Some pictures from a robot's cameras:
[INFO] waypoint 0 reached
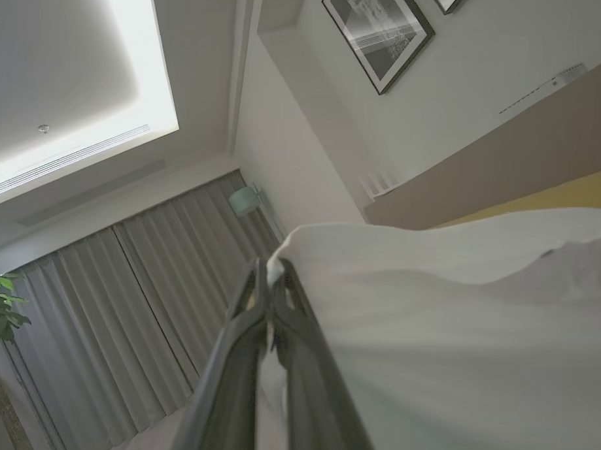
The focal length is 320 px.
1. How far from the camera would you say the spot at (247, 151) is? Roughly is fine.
3.1 m
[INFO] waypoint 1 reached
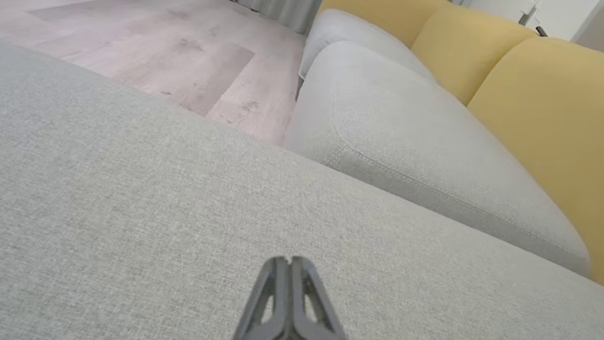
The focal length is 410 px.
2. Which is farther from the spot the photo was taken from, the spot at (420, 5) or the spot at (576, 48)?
the spot at (420, 5)
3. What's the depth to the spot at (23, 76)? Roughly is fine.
0.3 m
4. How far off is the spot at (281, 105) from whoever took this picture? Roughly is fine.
1.8 m
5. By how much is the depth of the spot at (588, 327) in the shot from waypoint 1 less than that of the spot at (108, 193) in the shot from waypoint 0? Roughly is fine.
2.8 m
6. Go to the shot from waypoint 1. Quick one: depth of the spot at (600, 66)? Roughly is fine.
1.1 m
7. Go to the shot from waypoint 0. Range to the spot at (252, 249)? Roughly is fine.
3.4 m
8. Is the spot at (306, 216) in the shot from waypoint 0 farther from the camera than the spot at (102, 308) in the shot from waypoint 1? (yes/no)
yes
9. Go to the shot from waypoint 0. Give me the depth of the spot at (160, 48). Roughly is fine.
1.9 m
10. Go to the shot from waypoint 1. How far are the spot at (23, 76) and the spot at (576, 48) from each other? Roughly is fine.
1.4 m
